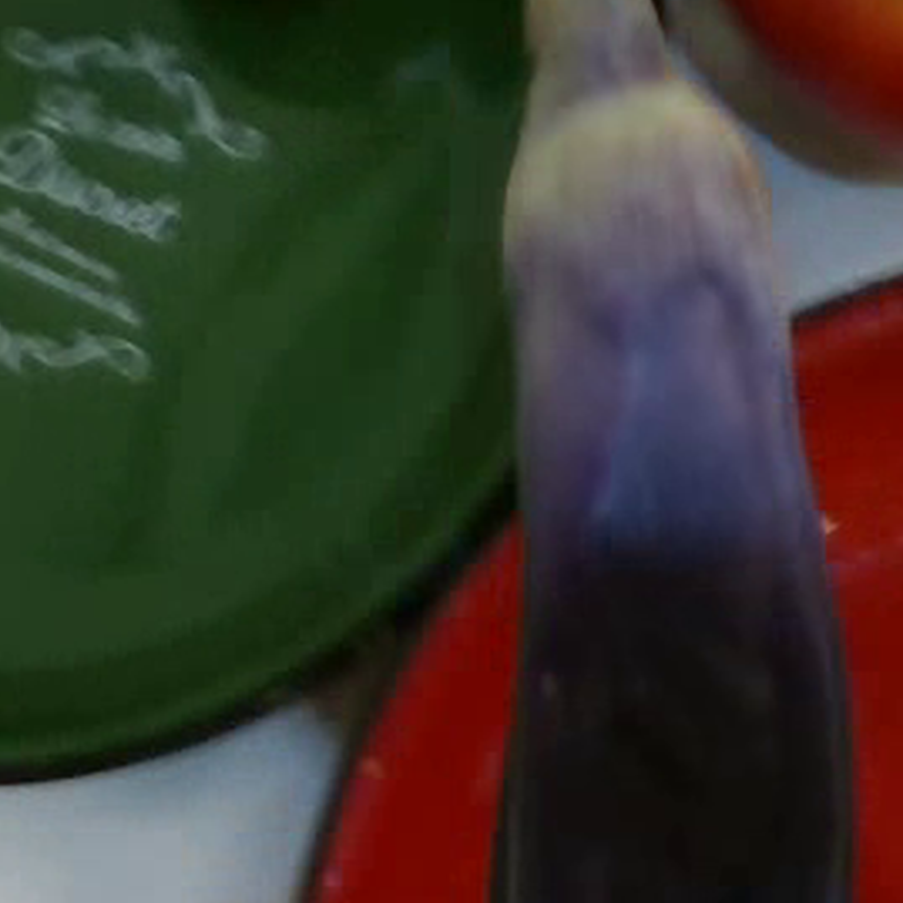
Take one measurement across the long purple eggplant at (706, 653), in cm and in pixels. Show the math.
Real size: about 2.5 cm
Edges: (522, 656), (840, 652)
Size in pixels = sqrt((840 - 522)^2 + (656 - 652)^2) = 318 px
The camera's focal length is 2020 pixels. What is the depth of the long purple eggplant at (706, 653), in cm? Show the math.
Depth = focal length * real size / size in pixels = 2020 * 2.5 / 318 = 15.9 cm
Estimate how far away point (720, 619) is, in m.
0.16
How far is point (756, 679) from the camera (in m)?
0.16
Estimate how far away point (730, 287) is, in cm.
15.9
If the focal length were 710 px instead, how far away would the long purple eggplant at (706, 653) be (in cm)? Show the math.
Depth = focal length * real size / size in pixels = 710 * 2.5 / 318 = 5.6 cm
